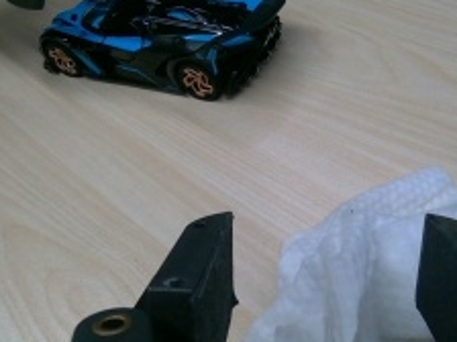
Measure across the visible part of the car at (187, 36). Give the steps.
Actual size ≈ 13.1 cm
Opposite edges: (39, 42), (280, 33)
Size in the image = √((280 - 39)² + (42 - 33)²) = 241 px
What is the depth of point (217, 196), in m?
0.182
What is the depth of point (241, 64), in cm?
21.5
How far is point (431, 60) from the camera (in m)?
0.214
